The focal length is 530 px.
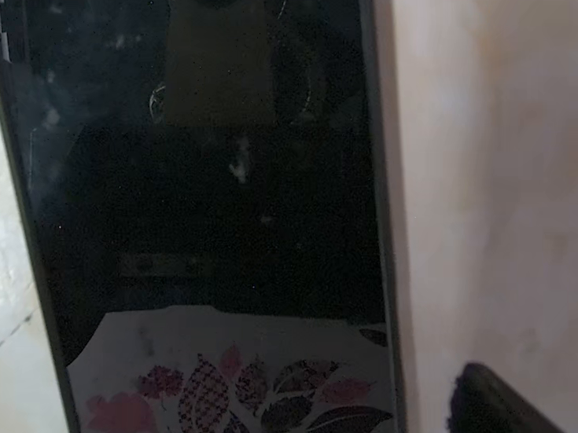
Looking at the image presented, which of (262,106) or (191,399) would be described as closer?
(262,106)

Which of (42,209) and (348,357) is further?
(348,357)

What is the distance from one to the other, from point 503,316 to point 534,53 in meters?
0.057

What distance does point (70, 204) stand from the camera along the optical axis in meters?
0.104

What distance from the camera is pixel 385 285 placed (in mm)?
121

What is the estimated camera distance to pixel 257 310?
0.392 feet

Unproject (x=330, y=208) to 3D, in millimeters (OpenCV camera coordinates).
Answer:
(7, -2, 113)

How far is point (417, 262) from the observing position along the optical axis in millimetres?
131

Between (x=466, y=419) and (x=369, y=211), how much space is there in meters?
0.036

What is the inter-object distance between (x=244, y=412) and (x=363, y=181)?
0.184 ft

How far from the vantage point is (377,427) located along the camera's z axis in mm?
135

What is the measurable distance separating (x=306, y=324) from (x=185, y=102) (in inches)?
2.05

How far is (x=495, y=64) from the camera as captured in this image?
0.116 meters

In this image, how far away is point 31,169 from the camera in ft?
0.330

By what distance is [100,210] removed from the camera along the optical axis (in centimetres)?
10.6

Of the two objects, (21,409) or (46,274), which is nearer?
(46,274)

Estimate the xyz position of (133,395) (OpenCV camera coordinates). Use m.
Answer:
(-0.036, 0.036, 0.124)

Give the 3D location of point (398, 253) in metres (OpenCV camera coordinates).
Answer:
(0.023, 0.006, 0.130)

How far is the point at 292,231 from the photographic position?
11.4cm

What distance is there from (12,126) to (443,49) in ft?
0.295

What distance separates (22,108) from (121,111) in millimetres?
20
